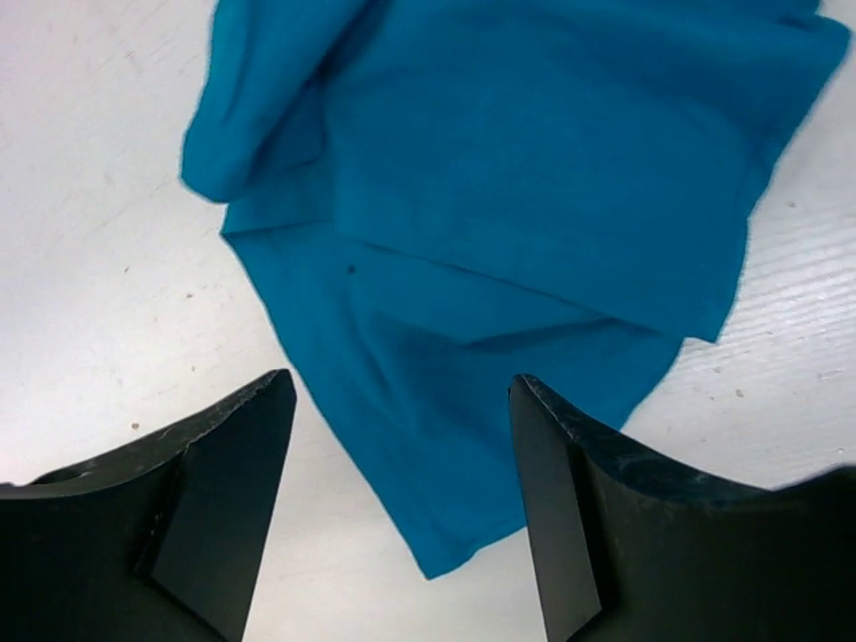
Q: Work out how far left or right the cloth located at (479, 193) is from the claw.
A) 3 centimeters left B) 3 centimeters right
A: B
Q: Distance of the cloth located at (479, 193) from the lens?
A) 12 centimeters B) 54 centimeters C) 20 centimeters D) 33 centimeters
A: C
